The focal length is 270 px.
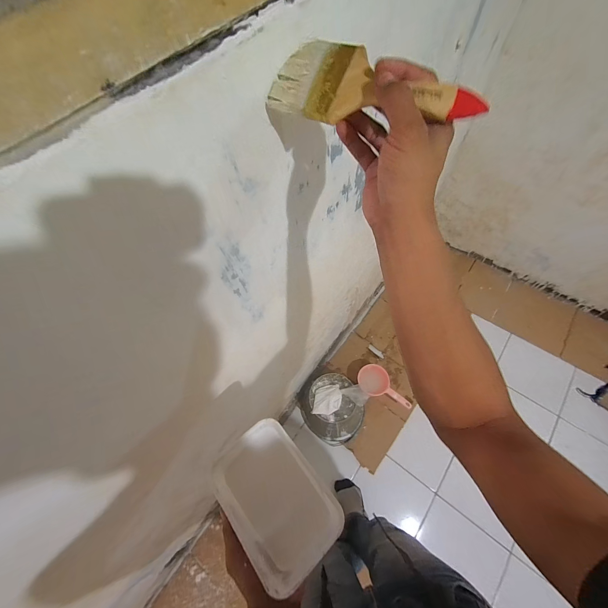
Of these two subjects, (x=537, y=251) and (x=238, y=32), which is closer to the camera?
(x=238, y=32)

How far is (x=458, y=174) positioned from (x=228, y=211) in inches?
55.33

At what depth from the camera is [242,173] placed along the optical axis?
0.998ft

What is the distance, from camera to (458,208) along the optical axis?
1429mm

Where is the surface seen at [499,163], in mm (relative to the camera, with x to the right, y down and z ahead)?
(841, -604, 1168)

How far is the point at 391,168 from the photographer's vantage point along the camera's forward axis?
220 millimetres

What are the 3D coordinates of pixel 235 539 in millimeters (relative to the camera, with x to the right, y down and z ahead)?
(-82, 283, 327)

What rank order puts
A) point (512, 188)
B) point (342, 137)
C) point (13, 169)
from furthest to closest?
point (512, 188) > point (342, 137) > point (13, 169)

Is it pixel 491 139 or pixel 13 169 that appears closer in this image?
pixel 13 169

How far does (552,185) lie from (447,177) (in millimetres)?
420

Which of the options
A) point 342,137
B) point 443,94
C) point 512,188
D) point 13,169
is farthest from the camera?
point 512,188

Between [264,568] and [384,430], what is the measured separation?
39.78 inches

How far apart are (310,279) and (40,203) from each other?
1.616 ft

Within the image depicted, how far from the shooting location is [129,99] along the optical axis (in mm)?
188

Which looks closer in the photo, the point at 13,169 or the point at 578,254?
the point at 13,169

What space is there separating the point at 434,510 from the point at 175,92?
1434mm

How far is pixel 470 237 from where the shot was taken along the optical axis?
149.3cm

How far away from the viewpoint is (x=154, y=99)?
0.198 m

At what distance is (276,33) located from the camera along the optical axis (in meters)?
0.245

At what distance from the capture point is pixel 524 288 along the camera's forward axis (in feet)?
4.788

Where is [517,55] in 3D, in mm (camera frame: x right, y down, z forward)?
(701, -813, 892)

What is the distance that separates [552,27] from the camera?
0.808 meters

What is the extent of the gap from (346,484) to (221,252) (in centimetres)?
120.0
